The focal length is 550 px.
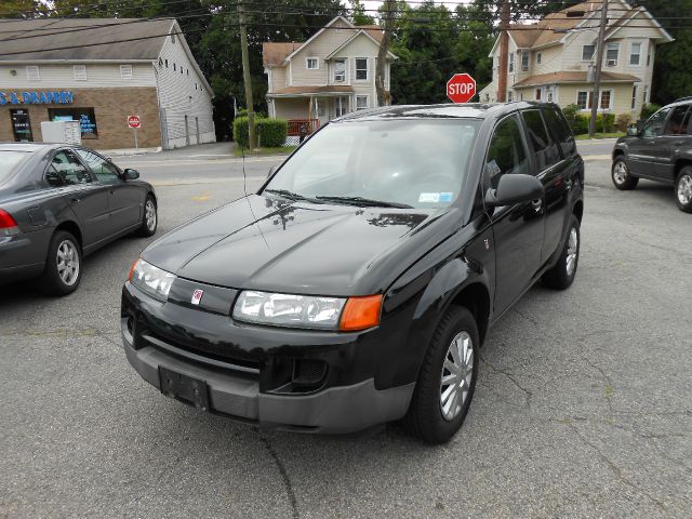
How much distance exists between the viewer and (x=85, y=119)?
110ft

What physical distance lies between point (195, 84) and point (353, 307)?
46683 mm

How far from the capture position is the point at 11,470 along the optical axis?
109 inches

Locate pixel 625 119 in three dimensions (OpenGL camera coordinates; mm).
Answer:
(19519, 9778, -38219)

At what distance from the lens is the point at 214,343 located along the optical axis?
8.07 feet

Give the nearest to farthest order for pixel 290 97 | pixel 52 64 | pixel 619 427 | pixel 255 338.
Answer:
pixel 255 338, pixel 619 427, pixel 52 64, pixel 290 97

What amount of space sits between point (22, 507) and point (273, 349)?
4.61ft

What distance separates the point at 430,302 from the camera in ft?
8.52

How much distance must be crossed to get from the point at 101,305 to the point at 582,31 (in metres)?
43.5

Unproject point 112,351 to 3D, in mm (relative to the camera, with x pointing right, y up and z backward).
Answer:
(-1778, -705, -4176)

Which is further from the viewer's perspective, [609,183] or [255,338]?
[609,183]

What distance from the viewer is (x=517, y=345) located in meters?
4.17

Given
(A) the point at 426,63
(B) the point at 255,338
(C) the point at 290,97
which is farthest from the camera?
(A) the point at 426,63

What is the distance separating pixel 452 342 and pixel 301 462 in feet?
3.25

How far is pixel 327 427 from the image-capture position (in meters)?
2.38

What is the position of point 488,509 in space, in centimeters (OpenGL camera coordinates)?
(64, -112, -246)

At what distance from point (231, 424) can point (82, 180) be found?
4.28 metres

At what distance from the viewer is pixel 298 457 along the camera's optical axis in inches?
112

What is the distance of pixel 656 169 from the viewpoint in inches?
395

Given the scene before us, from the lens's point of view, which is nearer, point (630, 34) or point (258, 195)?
point (258, 195)

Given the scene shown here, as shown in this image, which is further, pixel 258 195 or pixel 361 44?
pixel 361 44

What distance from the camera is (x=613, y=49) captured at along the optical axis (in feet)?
136

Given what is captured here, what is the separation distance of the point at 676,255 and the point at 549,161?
3147 mm
